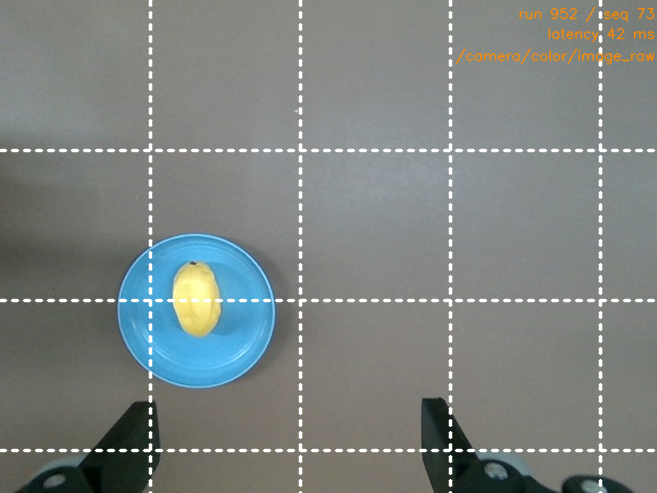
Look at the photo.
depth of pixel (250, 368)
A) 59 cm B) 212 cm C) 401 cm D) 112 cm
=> A) 59 cm
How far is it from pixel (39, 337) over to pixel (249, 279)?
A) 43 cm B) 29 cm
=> B) 29 cm
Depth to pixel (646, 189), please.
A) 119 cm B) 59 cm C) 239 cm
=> B) 59 cm
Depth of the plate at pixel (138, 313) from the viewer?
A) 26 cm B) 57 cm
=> B) 57 cm
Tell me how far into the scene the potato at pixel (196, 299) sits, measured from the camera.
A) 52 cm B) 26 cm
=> A) 52 cm
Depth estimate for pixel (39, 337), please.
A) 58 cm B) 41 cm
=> A) 58 cm
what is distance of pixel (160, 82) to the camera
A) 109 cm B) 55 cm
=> B) 55 cm
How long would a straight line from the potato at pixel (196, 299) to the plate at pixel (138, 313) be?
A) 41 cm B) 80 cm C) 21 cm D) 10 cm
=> D) 10 cm
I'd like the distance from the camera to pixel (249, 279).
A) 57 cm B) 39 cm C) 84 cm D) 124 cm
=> A) 57 cm
